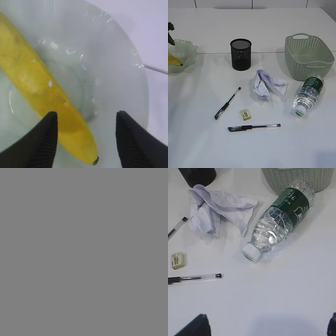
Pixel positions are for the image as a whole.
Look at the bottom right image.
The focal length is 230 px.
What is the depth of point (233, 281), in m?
0.418
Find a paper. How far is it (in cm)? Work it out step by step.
Pixel: (219, 210)
Endpoints: (190, 207), (249, 223)
Apparent size = √((249 − 190)² + (223 − 207)²) = 61 px
True size ≈ 12.1 cm
Depth = focal length × true size / apparent size = 230 × 12.1 / 61 = 45.6 cm
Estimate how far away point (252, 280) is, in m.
0.409
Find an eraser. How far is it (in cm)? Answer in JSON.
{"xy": [177, 260], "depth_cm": 46.1}
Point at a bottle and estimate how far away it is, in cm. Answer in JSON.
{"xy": [278, 222], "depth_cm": 40.0}
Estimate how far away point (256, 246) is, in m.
0.395
